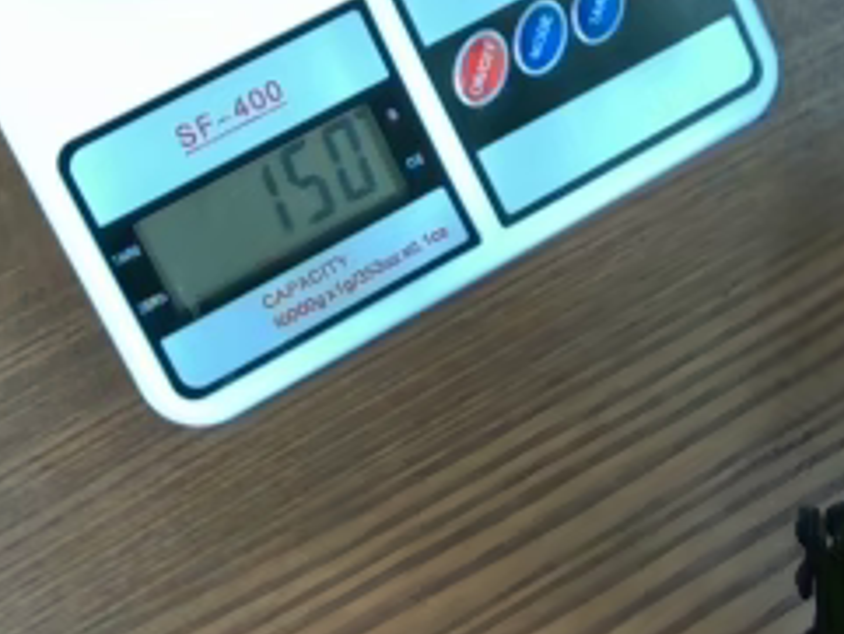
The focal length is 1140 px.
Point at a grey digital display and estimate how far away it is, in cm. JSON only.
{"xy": [320, 187], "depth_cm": 22.5}
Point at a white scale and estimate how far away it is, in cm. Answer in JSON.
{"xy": [320, 117], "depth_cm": 22.5}
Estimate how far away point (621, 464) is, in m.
0.250
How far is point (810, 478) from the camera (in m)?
0.256
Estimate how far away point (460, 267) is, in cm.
23.1
